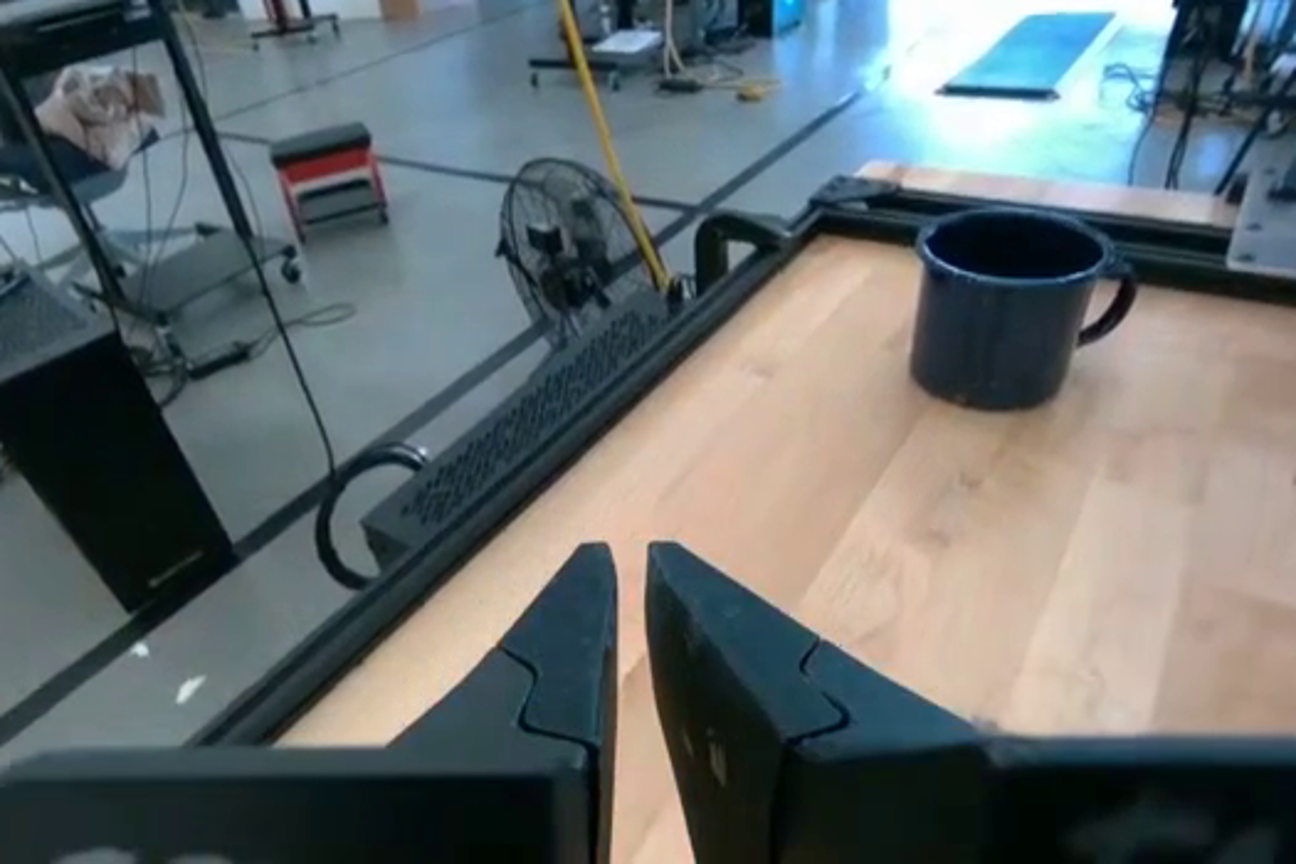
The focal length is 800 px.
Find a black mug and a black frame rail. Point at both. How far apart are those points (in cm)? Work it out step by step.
Black mug: pixel (973, 324), depth ≈ 45.3 cm
Black frame rail: pixel (857, 208), depth ≈ 68.7 cm
Difference in the image plane ≈ 13.3 cm
Depth difference = 68.7 − 45.3 = 23.4 cm
Total distance = √(difference in the image plane² + depth difference²) = √(13.3² + 23.4²) = 26.9 cm
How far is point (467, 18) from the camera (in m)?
5.872
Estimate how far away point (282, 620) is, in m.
1.638
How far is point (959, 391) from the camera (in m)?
0.481
